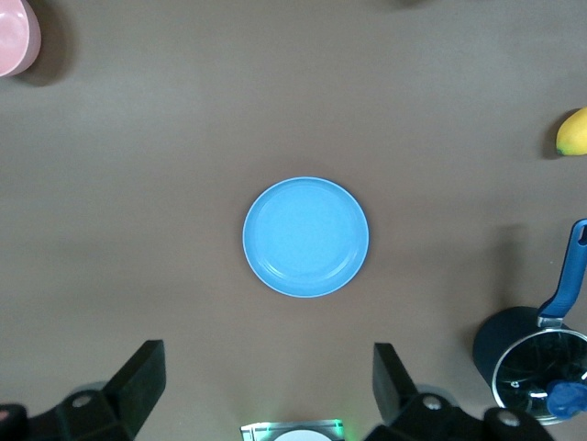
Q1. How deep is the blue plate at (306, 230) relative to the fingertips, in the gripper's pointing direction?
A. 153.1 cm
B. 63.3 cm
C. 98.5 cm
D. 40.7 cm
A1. D. 40.7 cm

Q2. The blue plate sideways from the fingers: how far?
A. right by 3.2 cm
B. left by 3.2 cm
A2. A. right by 3.2 cm

